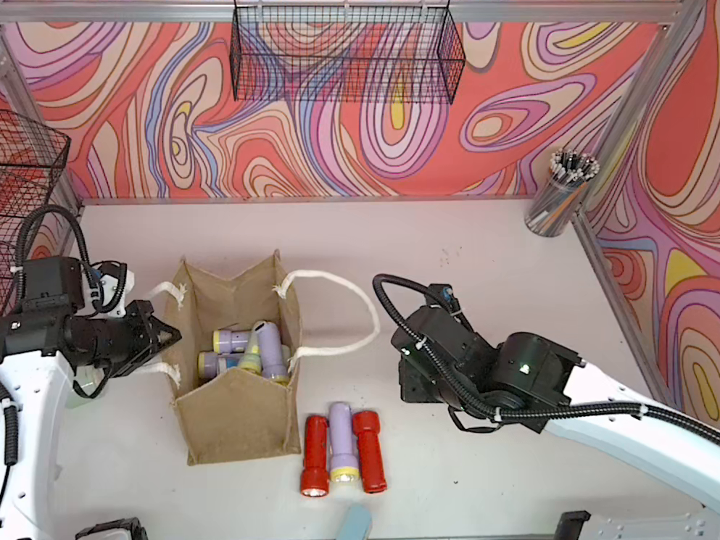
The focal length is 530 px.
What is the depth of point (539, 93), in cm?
104.9
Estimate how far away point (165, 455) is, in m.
0.865
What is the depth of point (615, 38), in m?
0.973
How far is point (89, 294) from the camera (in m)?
0.693
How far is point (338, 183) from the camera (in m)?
1.245
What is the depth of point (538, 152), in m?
1.170
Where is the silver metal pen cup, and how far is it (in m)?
(549, 213), 1.115 m
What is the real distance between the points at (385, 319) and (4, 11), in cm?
83.2
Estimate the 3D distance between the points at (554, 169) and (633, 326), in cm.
35.7
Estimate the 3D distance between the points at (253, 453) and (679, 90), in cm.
98.1
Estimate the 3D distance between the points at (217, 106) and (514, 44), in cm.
58.0
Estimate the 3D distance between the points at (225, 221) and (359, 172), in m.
0.351
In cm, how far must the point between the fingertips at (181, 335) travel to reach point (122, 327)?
11.4
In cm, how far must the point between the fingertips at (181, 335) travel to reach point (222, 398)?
11.6
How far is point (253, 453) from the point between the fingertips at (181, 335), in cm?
23.8
